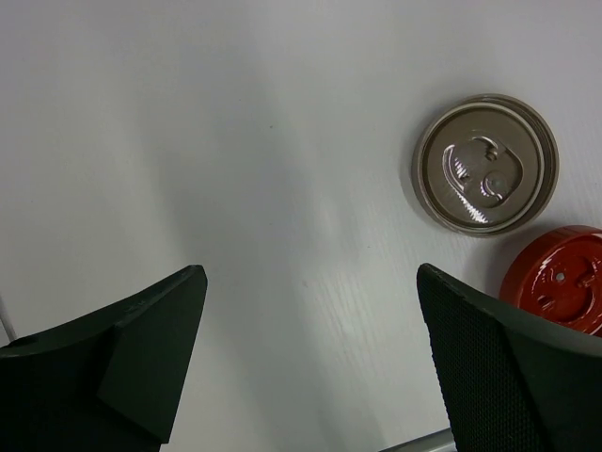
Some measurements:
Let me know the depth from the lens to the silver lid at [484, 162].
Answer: 12.0 inches.
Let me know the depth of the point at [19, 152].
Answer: 11.9 inches.
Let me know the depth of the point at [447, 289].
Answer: 4.6 inches.
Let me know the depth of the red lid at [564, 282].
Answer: 11.6 inches.
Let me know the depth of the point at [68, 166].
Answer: 12.0 inches.
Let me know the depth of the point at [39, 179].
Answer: 12.0 inches.
